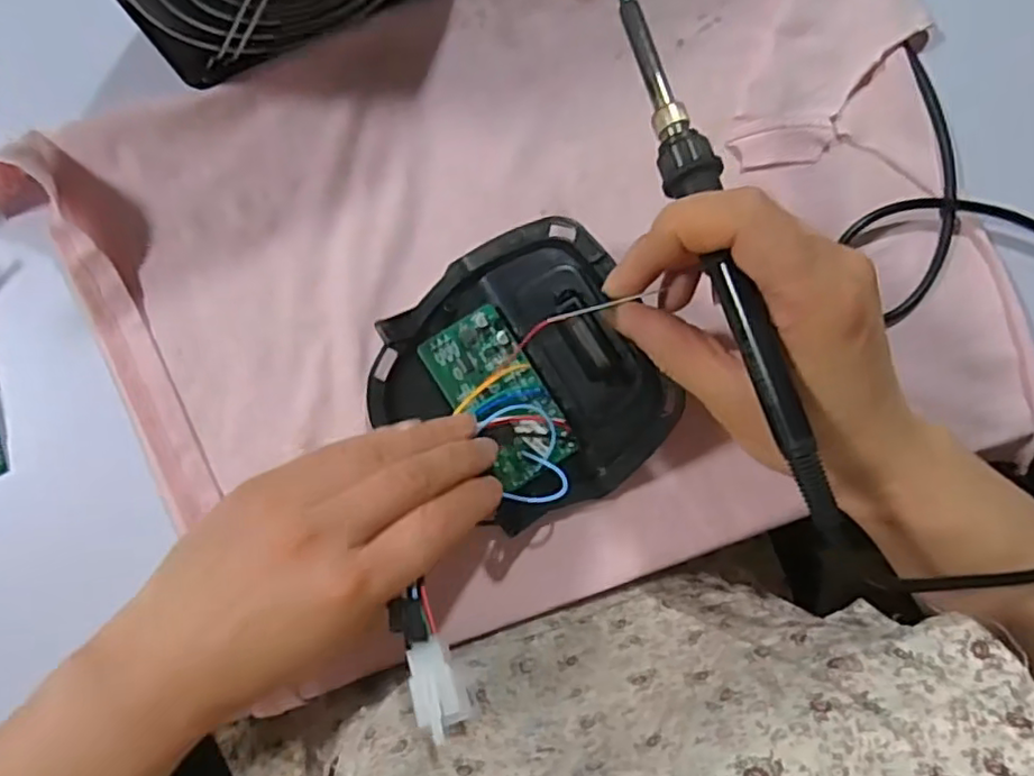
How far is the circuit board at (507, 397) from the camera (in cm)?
32.2
